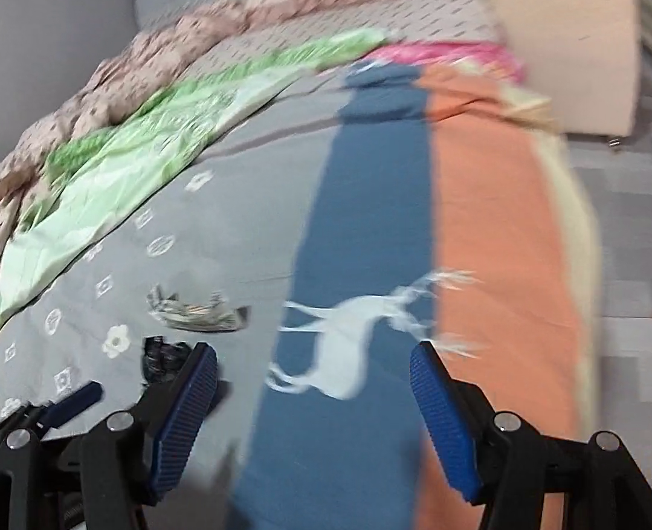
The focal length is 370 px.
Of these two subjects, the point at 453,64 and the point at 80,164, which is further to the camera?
the point at 80,164

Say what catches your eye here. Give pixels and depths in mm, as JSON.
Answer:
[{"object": "deer blanket", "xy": [343, 344], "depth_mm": 278}]

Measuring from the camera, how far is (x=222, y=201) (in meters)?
0.479

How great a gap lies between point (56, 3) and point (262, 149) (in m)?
2.070

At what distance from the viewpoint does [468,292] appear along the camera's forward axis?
0.867 feet

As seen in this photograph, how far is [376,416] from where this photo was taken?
0.233 metres

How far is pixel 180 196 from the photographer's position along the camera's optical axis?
21.06 inches

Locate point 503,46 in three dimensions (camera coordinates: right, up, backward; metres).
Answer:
(0.397, 0.477, -0.648)

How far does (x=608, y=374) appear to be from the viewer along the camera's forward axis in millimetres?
584

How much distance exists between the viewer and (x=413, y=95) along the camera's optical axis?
435 mm

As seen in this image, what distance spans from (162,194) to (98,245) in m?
0.146

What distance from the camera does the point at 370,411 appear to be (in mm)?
236

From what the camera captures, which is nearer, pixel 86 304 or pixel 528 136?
pixel 528 136

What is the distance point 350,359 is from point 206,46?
1.558 meters

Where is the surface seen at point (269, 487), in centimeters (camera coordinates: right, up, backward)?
(-3.9, -15.7, -22.6)

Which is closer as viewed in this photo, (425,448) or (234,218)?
(425,448)

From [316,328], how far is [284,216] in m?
0.157

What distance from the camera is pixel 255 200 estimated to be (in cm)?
45.0
